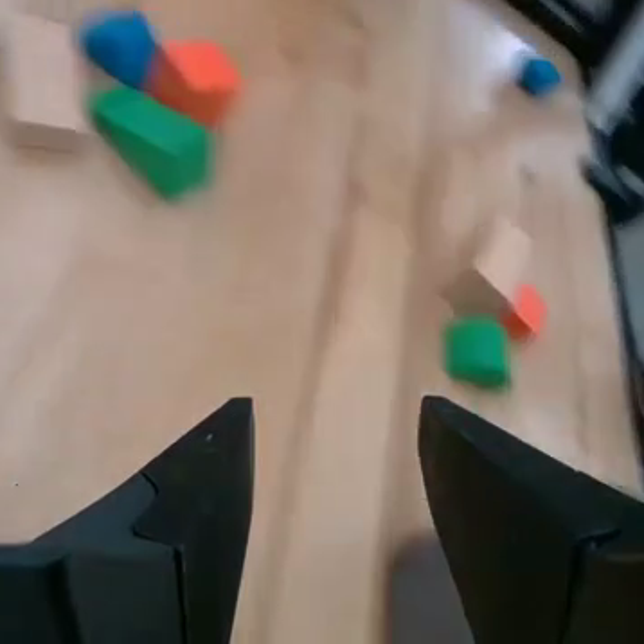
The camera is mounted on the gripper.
Q: Sliding the blue block at (116,38) straight sideways out of the frame, which way is the longer trip, right or left?
A: Right
Q: If x-coordinates increased from the right edge toward the left edge, would the tan block at (44,76) have a lower x-coordinate than the red-orange block at (195,80)?
A: No
Q: If you scanned the image starting at its right edge, which would you reach last, the red-orange block at (195,80) or the tan block at (44,76)?
A: The tan block
Q: Should a stitched panorama frame go on the right or left edge to reveal more space on the side of the gripper opposite the blue block at (116,38)?
A: Right
